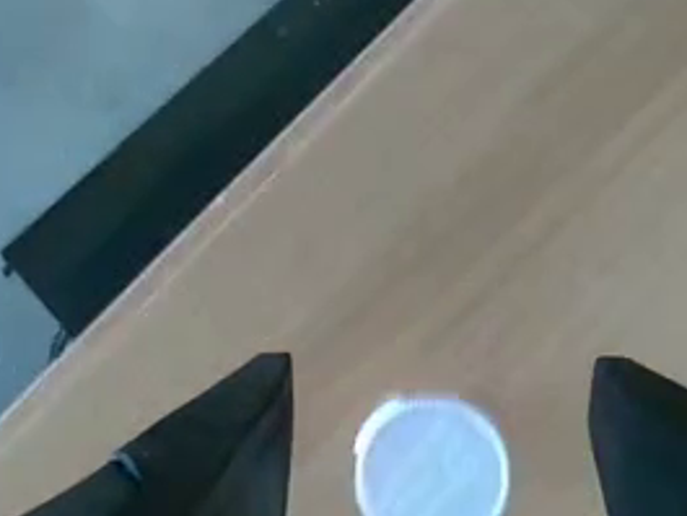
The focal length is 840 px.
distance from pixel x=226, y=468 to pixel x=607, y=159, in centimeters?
about 16.2 cm

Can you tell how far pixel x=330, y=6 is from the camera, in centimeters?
about 101.2 cm

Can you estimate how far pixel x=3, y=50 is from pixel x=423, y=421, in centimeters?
about 127.8 cm

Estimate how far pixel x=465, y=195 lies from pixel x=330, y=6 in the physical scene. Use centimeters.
about 85.2 cm

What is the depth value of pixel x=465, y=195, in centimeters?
about 21.1 cm

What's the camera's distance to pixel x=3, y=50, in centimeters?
about 126.3 cm

